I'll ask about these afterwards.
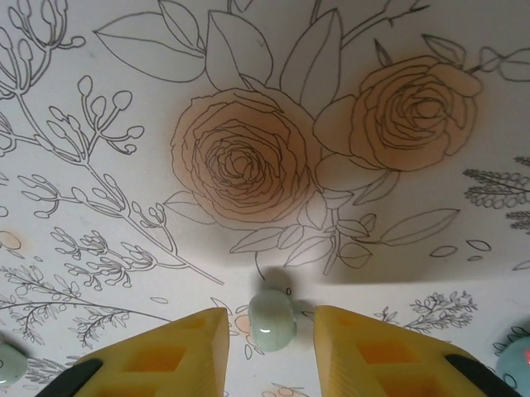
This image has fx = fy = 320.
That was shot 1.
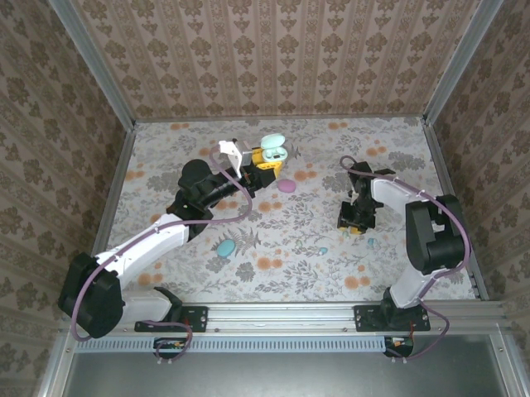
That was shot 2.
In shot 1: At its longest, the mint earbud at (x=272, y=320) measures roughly 0.8 inches.
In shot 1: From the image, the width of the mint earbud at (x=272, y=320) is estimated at 0.6 inches.
